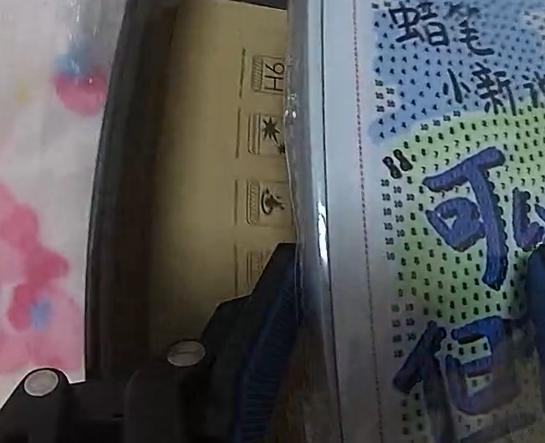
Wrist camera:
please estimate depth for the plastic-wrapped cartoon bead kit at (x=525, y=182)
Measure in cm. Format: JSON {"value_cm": 11.2}
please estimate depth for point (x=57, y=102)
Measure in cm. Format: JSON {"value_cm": 19.7}
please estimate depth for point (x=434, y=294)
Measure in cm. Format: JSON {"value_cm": 10.2}
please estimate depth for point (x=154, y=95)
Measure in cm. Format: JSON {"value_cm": 17.5}
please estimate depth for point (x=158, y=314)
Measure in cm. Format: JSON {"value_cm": 16.1}
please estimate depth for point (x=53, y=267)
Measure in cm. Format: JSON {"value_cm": 18.8}
